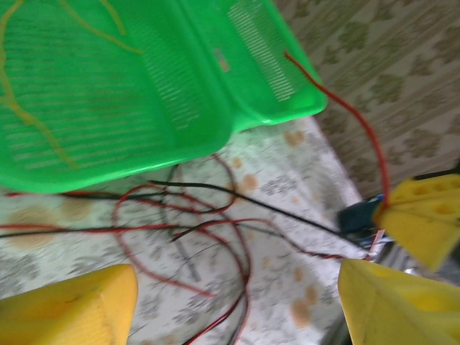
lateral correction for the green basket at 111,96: left
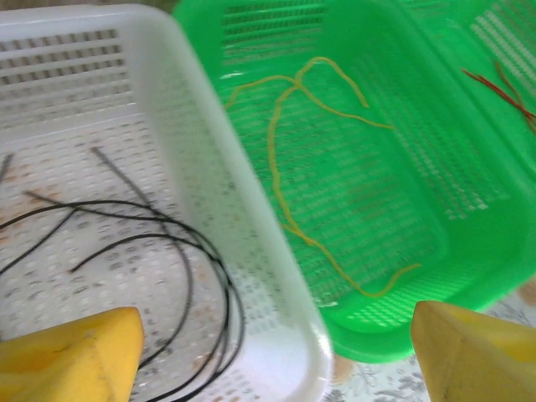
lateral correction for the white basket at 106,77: left
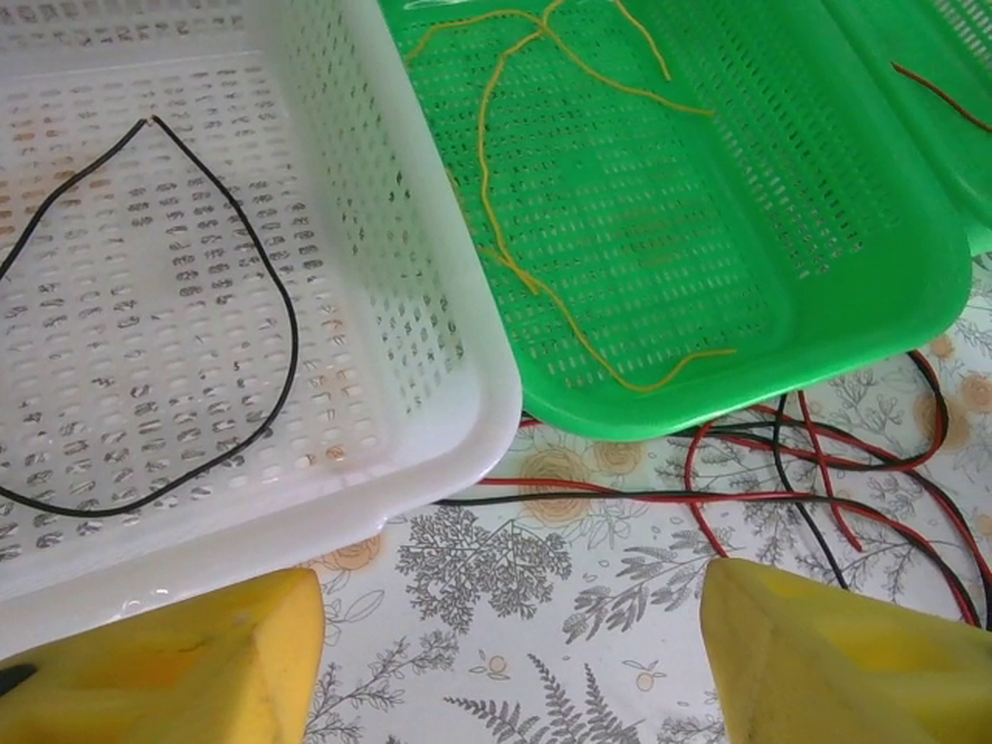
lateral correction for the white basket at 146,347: left
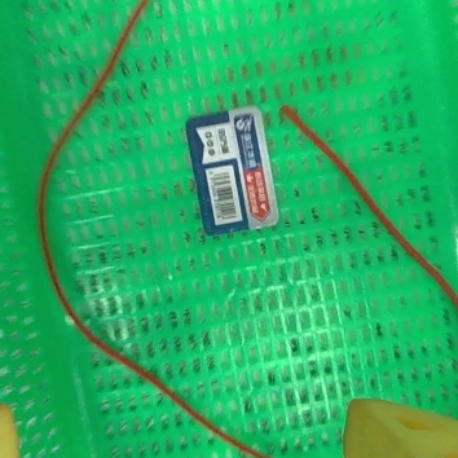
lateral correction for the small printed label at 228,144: right
